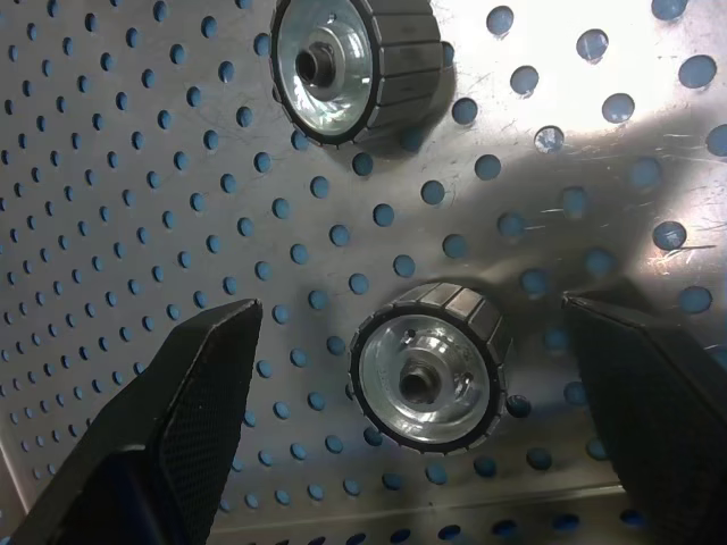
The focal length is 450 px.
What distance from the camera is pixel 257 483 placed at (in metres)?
0.167

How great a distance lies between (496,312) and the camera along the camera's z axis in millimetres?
112

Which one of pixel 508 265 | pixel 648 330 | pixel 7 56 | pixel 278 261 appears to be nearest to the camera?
pixel 648 330

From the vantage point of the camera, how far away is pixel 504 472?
12.3 centimetres

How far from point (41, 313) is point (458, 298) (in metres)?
0.207

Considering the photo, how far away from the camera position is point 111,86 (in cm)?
15.8

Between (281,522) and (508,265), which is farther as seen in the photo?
(281,522)

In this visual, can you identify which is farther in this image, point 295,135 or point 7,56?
point 7,56

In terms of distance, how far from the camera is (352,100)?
9.9 cm

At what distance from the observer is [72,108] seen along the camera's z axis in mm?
170

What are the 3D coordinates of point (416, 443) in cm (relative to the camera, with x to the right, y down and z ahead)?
(1.3, 4.1, 10.8)

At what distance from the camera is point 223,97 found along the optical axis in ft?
0.453

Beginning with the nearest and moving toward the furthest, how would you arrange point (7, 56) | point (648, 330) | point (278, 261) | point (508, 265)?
point (648, 330) → point (508, 265) → point (278, 261) → point (7, 56)

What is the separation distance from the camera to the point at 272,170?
5.37 inches

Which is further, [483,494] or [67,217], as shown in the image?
[67,217]

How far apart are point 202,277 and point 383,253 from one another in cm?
7.1

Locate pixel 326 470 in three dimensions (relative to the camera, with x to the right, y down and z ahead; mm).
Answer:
(-12, 67, 151)

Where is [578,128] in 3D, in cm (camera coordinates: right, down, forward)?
(4.8, -3.3, 9.9)

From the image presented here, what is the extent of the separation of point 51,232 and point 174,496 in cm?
17.9

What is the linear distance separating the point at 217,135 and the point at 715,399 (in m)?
0.143

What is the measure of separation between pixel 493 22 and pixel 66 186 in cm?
17.4

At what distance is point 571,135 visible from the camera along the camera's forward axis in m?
0.100

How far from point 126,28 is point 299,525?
0.185 metres
